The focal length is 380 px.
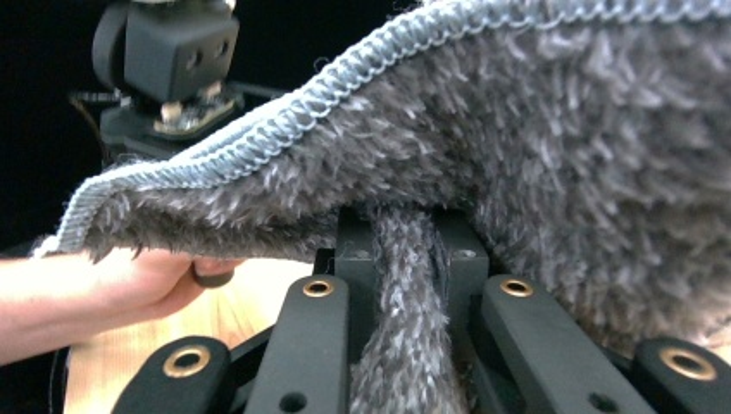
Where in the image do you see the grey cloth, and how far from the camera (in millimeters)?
(559, 147), 65 millimeters

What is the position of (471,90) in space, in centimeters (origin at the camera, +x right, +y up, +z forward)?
(1.9, 2.1, 6.8)

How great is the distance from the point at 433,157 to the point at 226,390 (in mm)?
58

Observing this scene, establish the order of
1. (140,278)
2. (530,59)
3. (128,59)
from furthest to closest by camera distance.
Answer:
(140,278) → (128,59) → (530,59)

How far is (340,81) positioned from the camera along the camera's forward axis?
2.71 inches

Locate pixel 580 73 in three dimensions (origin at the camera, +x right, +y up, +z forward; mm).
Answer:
(33, 21, 58)

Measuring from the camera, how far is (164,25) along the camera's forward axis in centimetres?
15.2

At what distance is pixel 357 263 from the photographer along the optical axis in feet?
0.25

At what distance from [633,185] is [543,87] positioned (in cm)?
2.2

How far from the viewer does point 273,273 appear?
0.34 m

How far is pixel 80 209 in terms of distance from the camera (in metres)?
0.11

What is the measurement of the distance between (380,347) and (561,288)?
0.130 ft

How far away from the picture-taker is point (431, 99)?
0.07 meters

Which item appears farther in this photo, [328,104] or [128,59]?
[128,59]

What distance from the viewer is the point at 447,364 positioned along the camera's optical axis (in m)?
0.07

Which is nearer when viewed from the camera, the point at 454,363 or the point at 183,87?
the point at 454,363

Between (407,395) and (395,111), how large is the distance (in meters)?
0.05

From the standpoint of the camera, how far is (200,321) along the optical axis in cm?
30.7
